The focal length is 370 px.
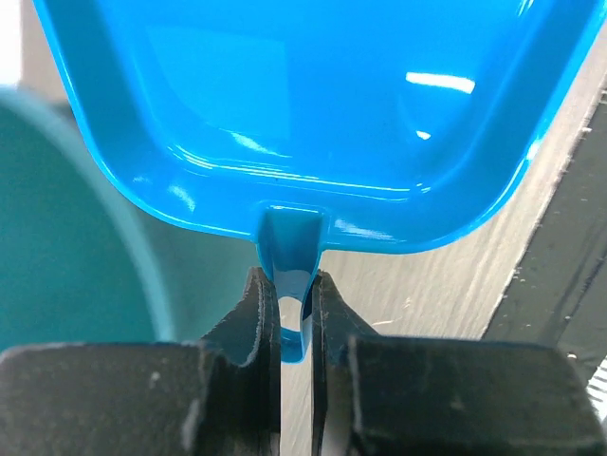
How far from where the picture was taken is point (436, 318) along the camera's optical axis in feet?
1.316

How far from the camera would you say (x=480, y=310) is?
382 mm

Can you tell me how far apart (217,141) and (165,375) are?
0.107 metres

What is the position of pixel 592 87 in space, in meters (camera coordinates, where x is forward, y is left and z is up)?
(0.304, -0.238, 0.117)

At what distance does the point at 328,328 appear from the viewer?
85 mm

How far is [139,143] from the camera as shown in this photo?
0.415 feet

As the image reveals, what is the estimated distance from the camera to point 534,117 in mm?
89

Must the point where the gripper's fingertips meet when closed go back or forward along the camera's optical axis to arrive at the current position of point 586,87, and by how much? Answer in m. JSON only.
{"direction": "forward", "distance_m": 0.156}

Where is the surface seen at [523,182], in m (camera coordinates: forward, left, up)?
(0.340, -0.201, 0.043)

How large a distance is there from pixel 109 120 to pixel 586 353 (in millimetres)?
434

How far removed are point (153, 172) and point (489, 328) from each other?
373 millimetres

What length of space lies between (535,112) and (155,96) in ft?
0.364

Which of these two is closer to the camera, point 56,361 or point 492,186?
point 56,361

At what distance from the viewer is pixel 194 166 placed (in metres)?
0.134

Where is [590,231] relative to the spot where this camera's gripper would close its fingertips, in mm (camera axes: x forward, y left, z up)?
(180, -259, 17)

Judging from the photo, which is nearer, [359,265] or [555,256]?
[555,256]

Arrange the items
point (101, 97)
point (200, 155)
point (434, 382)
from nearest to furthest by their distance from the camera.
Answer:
point (434, 382) < point (101, 97) < point (200, 155)

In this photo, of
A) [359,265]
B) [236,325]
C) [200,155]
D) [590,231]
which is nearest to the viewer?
[236,325]

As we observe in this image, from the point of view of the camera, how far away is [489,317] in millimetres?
380

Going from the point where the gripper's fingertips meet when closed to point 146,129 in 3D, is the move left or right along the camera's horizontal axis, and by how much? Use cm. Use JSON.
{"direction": "left", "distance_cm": 5.1}

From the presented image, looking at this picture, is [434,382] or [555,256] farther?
[555,256]

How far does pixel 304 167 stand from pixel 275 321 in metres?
0.055

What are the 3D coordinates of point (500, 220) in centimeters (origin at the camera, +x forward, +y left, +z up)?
(35.5, -18.8, 0.9)

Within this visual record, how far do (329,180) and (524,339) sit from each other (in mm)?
350

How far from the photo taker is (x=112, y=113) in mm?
116

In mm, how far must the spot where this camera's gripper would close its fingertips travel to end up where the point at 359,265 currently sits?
278

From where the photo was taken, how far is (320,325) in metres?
0.088
